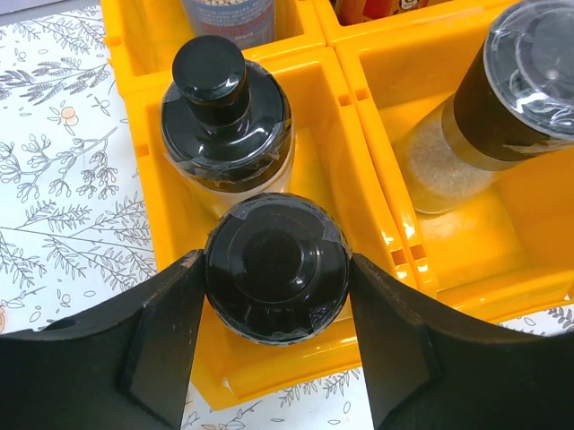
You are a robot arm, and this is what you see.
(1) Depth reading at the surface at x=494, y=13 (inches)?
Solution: ~8.0 inches
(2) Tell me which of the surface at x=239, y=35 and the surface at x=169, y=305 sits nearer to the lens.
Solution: The surface at x=169, y=305
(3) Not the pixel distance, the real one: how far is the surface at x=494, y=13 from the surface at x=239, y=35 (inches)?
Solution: ~5.9 inches
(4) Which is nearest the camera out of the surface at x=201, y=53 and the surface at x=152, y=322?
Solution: The surface at x=152, y=322
